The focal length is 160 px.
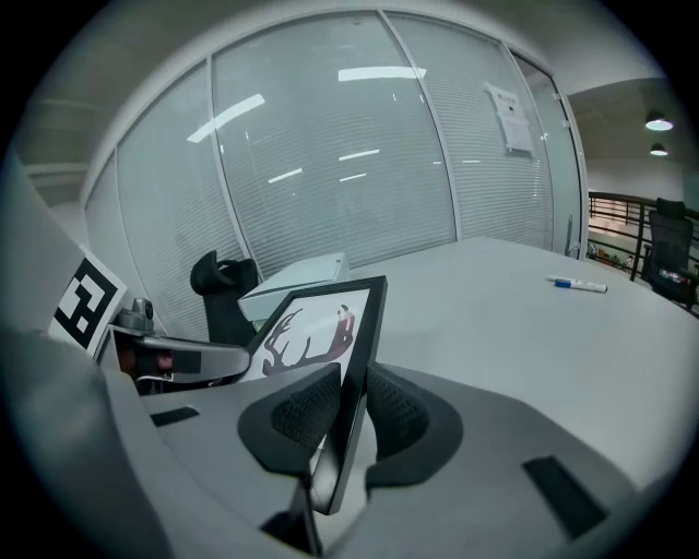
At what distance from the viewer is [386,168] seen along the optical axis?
701mm

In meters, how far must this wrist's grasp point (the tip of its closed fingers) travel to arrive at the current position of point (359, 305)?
0.06

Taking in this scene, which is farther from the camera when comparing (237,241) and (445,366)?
(237,241)

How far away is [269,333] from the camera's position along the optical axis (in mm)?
158

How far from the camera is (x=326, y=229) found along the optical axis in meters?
0.79

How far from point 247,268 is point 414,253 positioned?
0.78 metres

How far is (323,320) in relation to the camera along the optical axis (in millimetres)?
153

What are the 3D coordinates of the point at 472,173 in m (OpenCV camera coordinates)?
(0.673, -0.604, 0.713)

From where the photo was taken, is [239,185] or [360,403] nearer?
[360,403]

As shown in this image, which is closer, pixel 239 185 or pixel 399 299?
pixel 399 299

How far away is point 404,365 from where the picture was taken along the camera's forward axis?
23.9cm

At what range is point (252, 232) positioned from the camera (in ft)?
2.49

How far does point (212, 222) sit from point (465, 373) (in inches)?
45.48

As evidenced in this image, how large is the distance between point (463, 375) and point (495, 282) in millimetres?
313

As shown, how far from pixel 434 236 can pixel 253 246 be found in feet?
3.14

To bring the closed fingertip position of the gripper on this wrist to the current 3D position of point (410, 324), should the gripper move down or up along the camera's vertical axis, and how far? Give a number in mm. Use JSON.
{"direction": "down", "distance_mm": 38}

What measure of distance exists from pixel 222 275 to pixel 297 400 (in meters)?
0.70

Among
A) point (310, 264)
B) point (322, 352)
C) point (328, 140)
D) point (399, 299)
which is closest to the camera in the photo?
point (322, 352)

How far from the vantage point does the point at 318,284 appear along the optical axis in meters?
0.33

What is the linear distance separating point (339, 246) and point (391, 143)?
57.7 cm

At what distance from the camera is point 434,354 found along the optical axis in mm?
240

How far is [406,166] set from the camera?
0.70 m

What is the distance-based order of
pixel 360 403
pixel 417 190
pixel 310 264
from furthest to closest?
pixel 417 190 > pixel 310 264 > pixel 360 403

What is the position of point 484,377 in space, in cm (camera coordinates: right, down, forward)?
(18.0, 13.3, 17.2)

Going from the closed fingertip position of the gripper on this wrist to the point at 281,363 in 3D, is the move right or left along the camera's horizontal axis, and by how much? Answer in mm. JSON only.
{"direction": "left", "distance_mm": 57}

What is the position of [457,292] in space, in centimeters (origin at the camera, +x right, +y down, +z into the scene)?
(26.6, 3.0, 38.1)

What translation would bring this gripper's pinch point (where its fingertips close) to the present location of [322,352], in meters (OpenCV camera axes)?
(-0.018, 0.007, 0.024)
